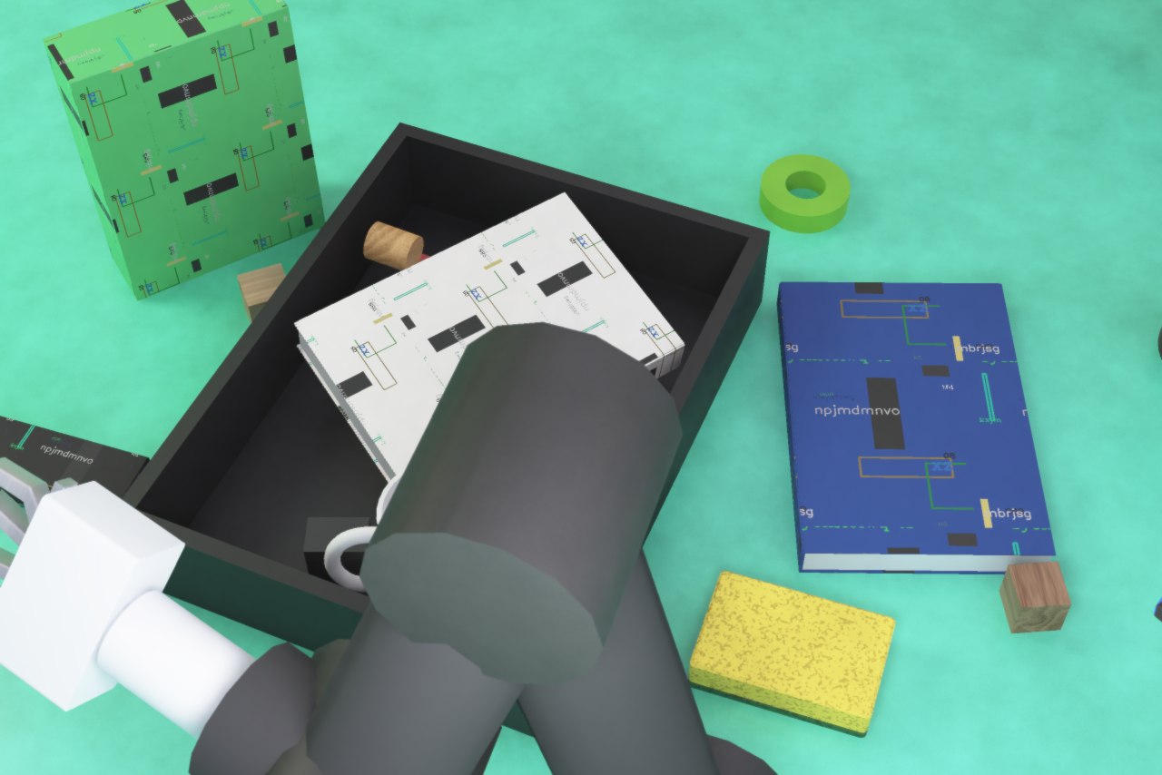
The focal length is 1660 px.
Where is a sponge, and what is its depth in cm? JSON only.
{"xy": [792, 653], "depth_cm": 103.0}
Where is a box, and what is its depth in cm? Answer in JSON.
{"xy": [190, 133], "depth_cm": 117.4}
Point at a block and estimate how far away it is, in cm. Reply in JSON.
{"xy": [1035, 597], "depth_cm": 105.1}
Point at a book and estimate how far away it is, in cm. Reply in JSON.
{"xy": [908, 430], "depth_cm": 114.7}
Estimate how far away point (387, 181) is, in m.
1.26
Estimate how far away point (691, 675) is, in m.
1.04
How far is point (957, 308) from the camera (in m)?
1.22
